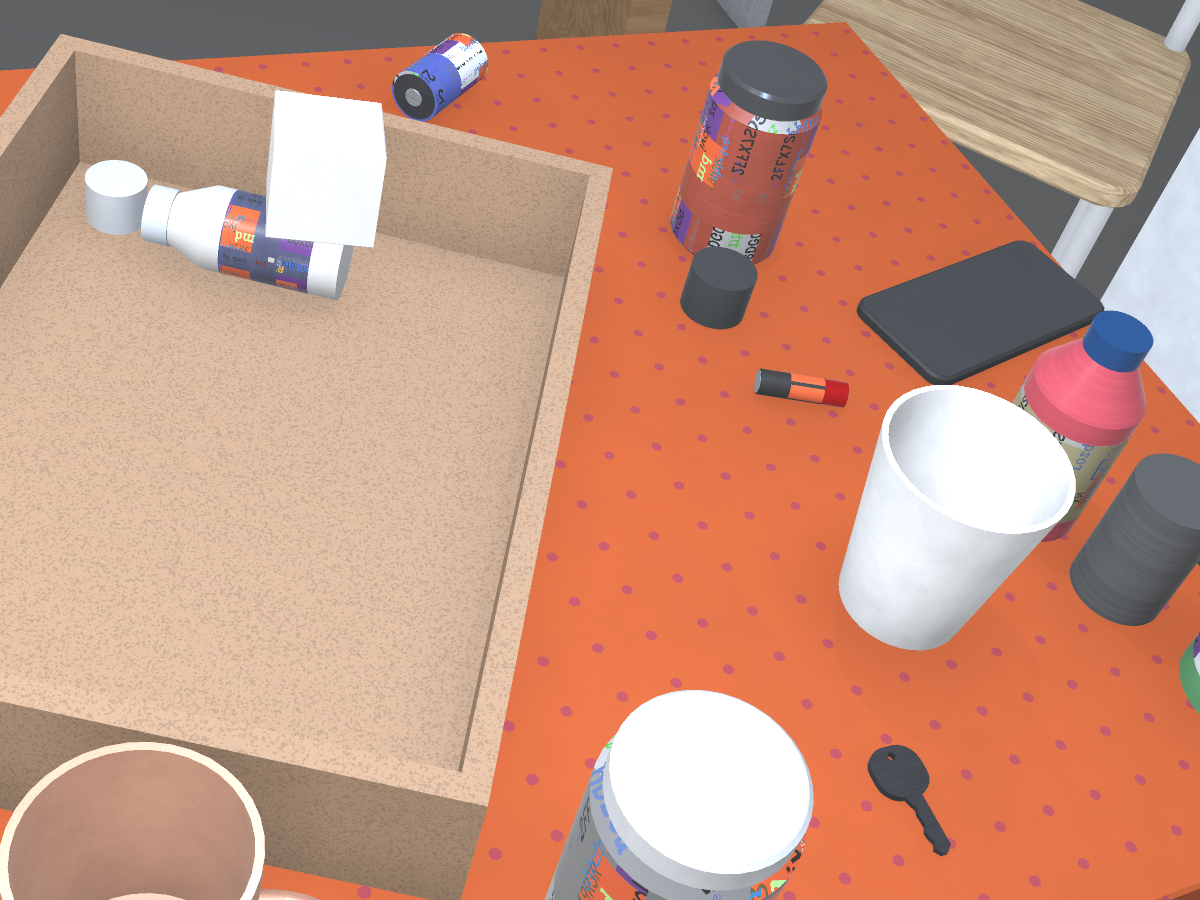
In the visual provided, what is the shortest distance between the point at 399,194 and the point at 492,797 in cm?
35.9

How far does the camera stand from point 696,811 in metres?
0.500

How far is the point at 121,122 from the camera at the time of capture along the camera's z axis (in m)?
0.832

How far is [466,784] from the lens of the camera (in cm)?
55.1

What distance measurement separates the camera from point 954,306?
918mm

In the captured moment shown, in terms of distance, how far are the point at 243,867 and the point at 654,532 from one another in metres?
0.294

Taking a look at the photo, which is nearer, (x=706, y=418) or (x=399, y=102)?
(x=706, y=418)

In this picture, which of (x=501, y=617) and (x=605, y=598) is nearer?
(x=501, y=617)

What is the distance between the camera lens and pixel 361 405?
770mm

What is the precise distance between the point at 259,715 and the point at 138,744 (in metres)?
0.133

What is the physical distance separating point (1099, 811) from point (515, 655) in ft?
0.949

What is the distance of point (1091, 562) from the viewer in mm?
772

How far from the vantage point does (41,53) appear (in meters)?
2.259

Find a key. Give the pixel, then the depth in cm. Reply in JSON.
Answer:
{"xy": [907, 788], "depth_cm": 67.6}

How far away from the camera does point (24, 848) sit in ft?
1.612

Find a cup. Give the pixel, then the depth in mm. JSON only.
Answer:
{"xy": [930, 549], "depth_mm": 674}

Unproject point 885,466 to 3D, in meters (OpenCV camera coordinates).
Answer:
(0.126, 0.007, 0.676)

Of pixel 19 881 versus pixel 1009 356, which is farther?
pixel 1009 356

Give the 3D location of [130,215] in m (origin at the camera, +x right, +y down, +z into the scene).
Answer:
(-0.249, -0.124, 0.814)
